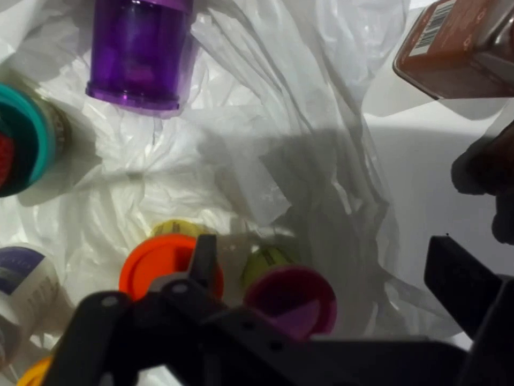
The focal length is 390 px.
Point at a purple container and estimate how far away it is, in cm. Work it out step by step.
Pixel: (137, 56)
Edge pixels: (91, 48), (193, 58)
Apparent span = √((193 − 91)² + (58 − 48)²) = 102 px
Actual span ≈ 5.0 cm
Distance from the camera = focal length × actual span / apparent span = 390 × 5.0 / 102 = 19.1 cm
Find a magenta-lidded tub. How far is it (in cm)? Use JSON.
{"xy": [298, 299], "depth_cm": 20.8}
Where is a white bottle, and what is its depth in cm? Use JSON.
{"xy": [12, 289], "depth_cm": 18.9}
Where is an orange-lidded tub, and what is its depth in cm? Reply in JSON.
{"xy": [153, 265], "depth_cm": 19.3}
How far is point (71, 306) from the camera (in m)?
0.232
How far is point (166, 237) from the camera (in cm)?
19.0
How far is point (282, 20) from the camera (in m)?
0.151
